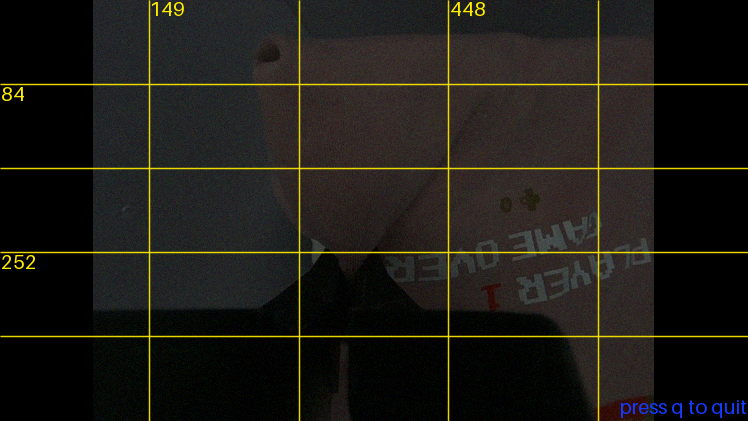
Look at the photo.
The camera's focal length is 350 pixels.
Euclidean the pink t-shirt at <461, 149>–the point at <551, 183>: 0.056m
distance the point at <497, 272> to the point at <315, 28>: 0.240m
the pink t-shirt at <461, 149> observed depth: 0.155m
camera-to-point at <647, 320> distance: 0.186m
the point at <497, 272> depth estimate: 0.166m
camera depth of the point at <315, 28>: 0.283m
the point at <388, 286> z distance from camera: 0.097m
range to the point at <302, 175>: 0.119m
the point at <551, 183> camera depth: 0.173m
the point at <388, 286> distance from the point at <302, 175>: 0.049m
